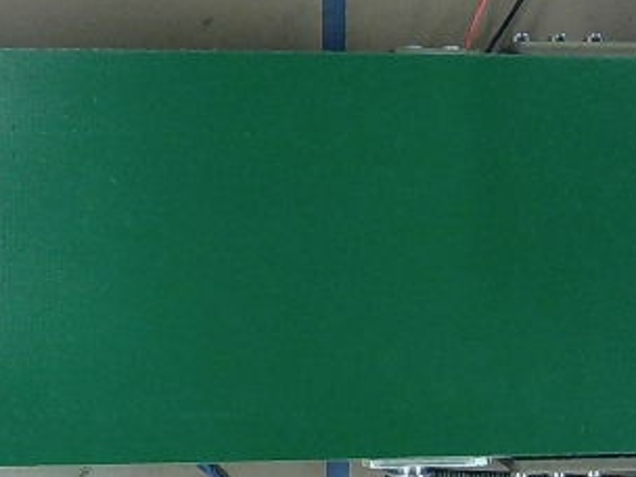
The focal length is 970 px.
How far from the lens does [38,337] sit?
345 mm

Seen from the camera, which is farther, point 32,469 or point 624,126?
point 32,469

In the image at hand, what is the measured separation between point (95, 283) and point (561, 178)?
174 mm

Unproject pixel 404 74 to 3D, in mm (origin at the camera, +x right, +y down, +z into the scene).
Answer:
(31, -59, 354)

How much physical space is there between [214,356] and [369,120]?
0.335ft

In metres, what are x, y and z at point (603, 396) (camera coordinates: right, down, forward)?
(0.106, 0.059, 0.363)

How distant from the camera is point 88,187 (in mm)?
345

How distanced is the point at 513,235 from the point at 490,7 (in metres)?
0.12

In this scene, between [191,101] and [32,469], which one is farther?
[32,469]

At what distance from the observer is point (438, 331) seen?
0.36 m

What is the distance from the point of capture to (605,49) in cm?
36.1

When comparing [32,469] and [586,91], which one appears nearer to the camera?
[586,91]

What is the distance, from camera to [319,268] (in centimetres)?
35.3

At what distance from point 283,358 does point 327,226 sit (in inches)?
1.99

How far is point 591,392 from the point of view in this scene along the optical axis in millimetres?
362

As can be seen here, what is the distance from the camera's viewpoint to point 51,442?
13.58 inches

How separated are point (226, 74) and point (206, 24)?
78 mm

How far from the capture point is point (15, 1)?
0.41 metres

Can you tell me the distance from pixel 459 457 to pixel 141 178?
0.15 meters

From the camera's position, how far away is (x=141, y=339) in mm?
348

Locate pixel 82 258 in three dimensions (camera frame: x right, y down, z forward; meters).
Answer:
(-0.084, 0.007, 0.346)
